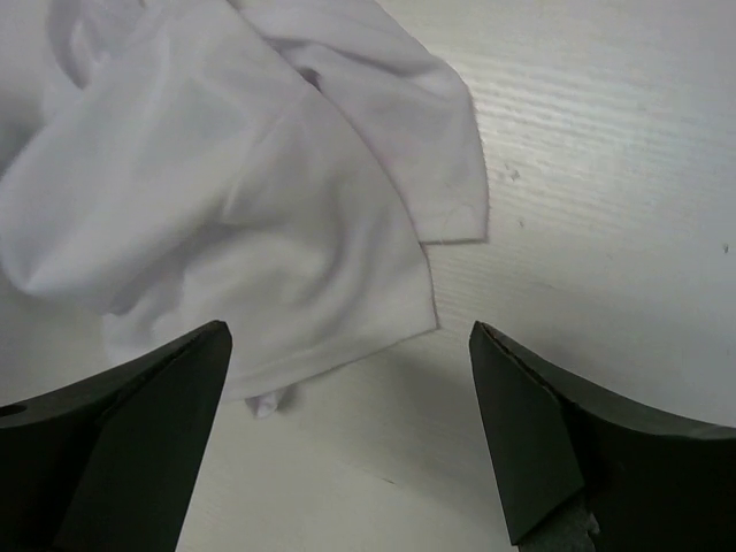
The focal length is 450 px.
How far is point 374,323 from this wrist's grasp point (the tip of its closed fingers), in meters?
0.094

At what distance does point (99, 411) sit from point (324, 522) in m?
0.232

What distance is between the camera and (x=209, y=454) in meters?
0.301

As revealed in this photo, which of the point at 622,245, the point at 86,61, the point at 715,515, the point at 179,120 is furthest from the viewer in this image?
the point at 86,61

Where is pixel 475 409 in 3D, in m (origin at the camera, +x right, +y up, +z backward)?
(0.055, -0.065, -0.229)

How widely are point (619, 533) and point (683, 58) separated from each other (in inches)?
7.54

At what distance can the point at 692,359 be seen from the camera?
0.191m

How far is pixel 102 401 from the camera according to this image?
0.081 m

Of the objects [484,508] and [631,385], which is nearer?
[631,385]

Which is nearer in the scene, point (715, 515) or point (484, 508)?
point (715, 515)

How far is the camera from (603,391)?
3.57 inches

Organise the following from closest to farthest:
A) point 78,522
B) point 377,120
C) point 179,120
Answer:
1. point 78,522
2. point 377,120
3. point 179,120

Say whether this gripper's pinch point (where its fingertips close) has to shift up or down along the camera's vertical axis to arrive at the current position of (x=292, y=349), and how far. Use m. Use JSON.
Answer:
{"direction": "down", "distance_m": 0.022}

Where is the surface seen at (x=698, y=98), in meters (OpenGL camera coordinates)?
(0.132, 0.074, -0.179)

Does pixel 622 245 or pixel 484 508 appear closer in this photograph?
pixel 622 245

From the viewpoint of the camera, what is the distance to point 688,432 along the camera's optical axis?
6.1cm

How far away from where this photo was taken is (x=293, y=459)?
0.276 metres

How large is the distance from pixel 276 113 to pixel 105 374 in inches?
7.17

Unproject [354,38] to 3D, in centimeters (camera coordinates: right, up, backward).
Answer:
(-0.7, 12.4, -22.6)

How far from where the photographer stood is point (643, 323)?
0.196 m

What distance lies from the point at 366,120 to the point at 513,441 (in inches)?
6.93

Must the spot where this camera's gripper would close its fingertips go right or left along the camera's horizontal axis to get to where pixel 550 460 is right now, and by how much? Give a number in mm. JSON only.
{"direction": "right", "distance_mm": 42}

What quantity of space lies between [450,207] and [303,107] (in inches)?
3.78

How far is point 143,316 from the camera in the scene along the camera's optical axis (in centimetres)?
30.7

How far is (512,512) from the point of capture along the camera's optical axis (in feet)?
0.356

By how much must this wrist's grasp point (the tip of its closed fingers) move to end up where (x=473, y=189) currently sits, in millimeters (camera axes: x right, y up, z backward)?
(56, 61, -66)

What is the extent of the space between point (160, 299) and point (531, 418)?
268mm
